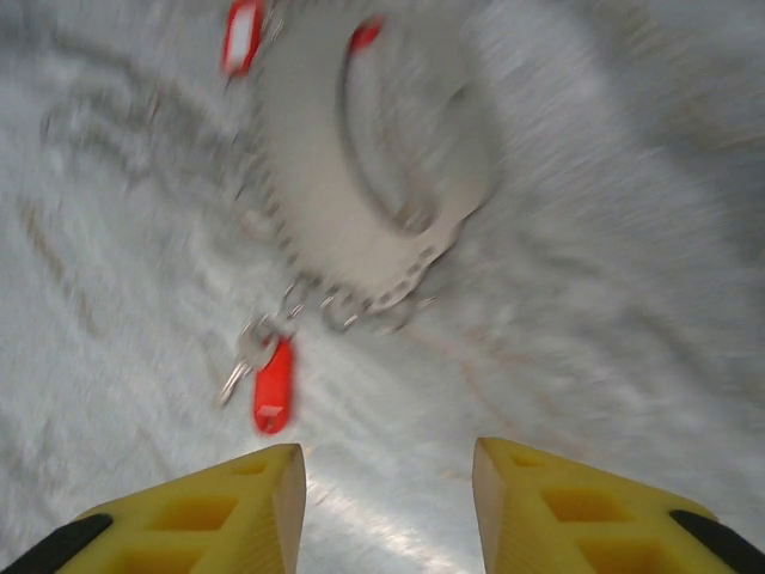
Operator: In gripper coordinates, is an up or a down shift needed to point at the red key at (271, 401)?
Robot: Down.
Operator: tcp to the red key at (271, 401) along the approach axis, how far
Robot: About 11.4 cm.
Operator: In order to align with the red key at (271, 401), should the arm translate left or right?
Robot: Left.
